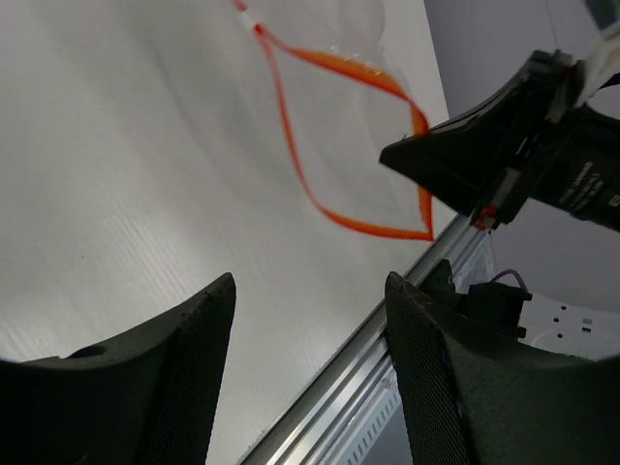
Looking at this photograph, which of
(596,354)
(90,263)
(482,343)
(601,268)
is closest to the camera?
(482,343)

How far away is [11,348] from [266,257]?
204 mm

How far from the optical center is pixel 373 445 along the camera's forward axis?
0.503 m

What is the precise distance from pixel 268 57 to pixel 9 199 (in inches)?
9.79

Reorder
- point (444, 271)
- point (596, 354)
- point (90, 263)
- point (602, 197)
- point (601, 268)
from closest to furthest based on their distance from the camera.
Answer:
point (602, 197)
point (90, 263)
point (596, 354)
point (444, 271)
point (601, 268)

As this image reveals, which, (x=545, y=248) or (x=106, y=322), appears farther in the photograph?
(x=545, y=248)

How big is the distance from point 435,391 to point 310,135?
352 millimetres

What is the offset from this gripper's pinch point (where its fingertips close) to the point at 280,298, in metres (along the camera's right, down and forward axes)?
(-0.031, 0.046, 0.234)

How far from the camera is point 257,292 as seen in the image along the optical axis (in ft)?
1.189

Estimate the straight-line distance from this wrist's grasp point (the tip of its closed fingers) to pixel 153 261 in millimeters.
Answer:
185

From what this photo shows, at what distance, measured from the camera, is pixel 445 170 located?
0.272 meters

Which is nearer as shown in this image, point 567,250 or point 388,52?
point 388,52

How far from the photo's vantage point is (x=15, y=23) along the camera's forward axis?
227mm

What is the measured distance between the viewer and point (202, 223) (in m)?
0.320

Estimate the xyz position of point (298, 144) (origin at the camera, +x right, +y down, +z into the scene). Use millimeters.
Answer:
(-15, -95, 397)

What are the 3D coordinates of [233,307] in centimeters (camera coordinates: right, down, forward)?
(-3.2, 2.9, 15.0)

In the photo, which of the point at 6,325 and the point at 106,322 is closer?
the point at 6,325

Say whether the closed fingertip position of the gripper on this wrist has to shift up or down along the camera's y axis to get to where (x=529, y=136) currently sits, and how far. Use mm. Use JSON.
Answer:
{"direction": "up", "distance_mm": 77}

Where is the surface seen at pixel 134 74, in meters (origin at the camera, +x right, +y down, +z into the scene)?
(-0.132, -0.119, 0.276)

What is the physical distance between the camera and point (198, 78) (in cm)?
31.3

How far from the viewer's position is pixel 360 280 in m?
0.481

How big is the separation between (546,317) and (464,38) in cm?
47.1

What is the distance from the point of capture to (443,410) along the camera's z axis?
0.085 meters

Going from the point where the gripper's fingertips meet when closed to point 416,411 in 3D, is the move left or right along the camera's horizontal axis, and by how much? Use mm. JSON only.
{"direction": "right", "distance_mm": 31}

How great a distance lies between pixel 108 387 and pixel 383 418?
1.740 ft

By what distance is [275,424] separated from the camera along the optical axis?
38.3 cm

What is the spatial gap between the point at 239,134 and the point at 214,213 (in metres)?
0.077
